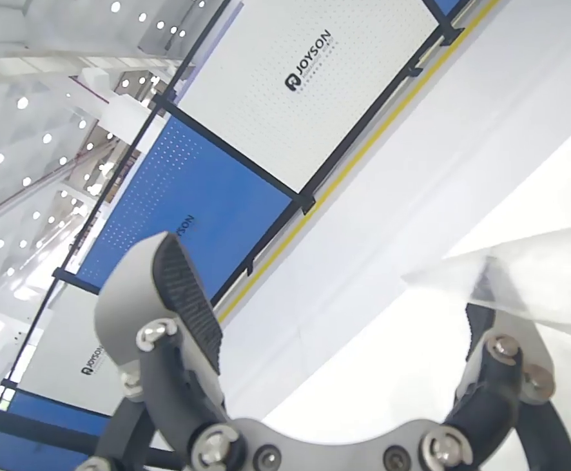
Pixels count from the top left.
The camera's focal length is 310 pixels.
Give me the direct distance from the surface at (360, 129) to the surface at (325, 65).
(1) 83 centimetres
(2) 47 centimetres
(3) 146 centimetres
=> (2) 47 centimetres
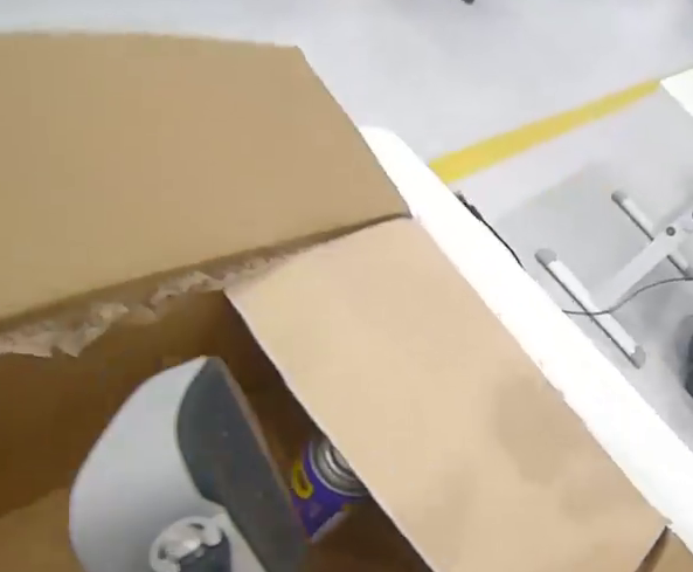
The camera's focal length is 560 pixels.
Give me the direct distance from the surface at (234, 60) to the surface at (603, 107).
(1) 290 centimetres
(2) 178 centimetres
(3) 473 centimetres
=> (1) 290 centimetres
